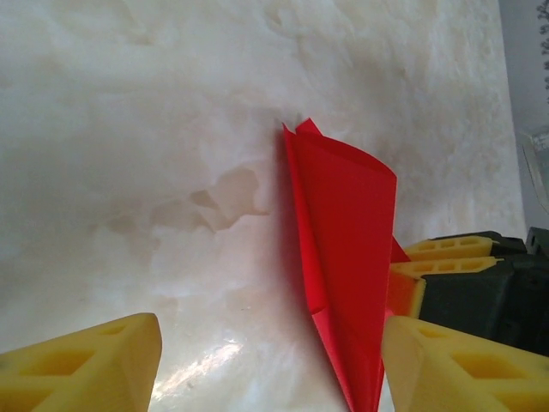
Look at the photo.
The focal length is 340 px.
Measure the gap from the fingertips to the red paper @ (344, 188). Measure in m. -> About 0.086 m
